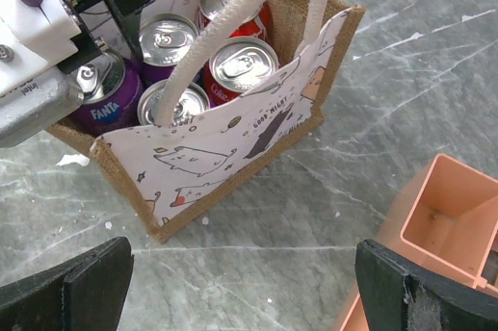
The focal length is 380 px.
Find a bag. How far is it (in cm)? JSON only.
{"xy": [174, 169], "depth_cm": 28.0}
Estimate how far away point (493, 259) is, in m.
0.36
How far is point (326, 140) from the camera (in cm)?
40.6
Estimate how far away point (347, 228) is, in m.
0.38
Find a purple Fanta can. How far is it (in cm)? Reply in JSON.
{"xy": [110, 82], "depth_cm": 26.8}
